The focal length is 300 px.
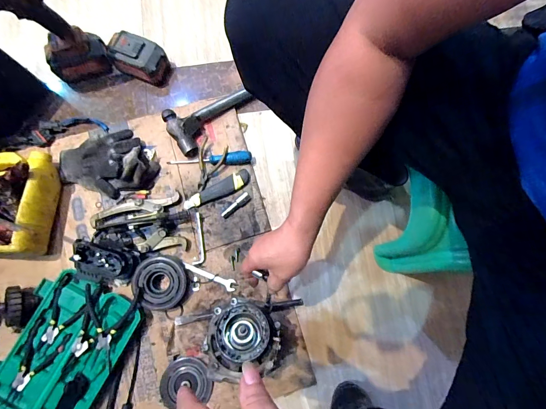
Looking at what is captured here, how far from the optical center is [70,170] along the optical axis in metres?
0.715

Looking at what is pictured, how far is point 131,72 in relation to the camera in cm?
76.3

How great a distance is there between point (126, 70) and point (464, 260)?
843 millimetres

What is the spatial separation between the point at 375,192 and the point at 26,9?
0.780 m

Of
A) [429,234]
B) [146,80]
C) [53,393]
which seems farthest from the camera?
[146,80]

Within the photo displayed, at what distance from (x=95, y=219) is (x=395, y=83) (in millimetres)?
663

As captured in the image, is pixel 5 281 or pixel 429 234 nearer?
pixel 429 234

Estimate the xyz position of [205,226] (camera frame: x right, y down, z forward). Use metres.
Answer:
(-0.155, 0.050, 0.701)

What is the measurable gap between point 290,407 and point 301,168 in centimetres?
53.9

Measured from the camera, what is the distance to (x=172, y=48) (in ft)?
2.646

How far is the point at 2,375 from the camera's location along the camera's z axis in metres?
0.633

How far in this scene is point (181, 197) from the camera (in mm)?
704

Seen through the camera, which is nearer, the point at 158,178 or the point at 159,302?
the point at 159,302

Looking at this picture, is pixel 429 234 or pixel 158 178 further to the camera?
pixel 158 178

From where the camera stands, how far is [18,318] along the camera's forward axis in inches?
25.02

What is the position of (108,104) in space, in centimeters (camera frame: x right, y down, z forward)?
(-41.6, -25.4, 77.3)

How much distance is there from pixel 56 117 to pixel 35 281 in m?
0.401

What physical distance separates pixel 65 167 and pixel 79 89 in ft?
0.730

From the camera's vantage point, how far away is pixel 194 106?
29.97 inches

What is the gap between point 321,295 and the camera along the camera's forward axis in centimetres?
67.8

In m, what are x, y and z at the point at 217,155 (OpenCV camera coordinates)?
(-0.131, -0.115, 0.719)

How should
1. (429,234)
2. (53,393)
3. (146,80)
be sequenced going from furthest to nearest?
(146,80) → (53,393) → (429,234)

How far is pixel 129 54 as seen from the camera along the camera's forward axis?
2.346ft
